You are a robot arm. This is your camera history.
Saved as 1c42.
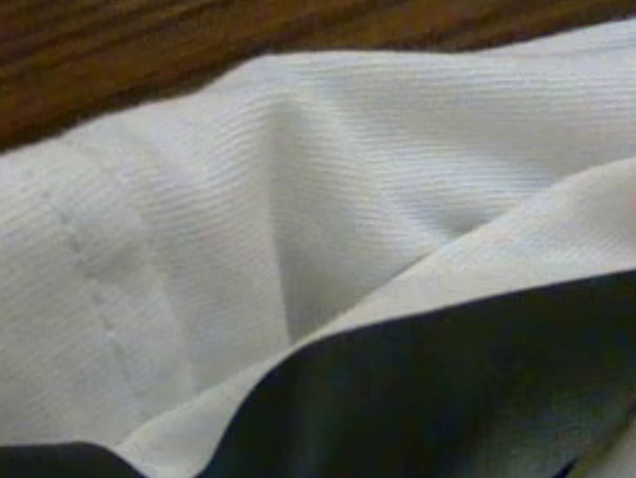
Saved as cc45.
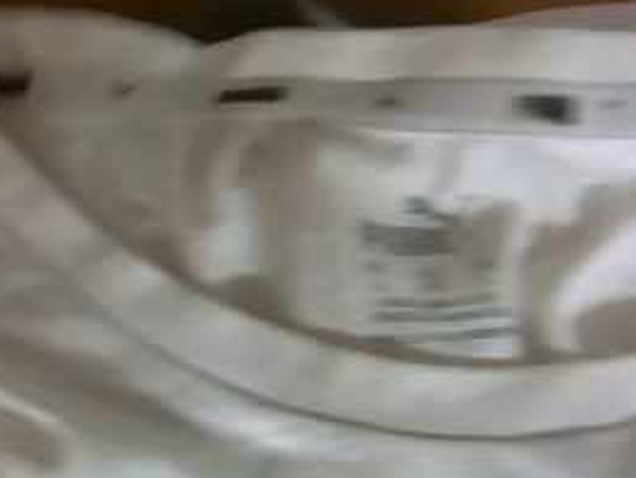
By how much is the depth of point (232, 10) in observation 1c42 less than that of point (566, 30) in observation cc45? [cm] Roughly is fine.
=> 8
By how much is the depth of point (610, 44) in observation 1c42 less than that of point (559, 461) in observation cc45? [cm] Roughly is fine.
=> 4
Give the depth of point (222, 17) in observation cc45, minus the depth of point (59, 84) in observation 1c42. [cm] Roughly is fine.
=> 18
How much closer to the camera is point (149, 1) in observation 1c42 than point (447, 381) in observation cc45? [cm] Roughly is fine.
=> 7
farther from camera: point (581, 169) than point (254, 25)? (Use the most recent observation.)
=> No
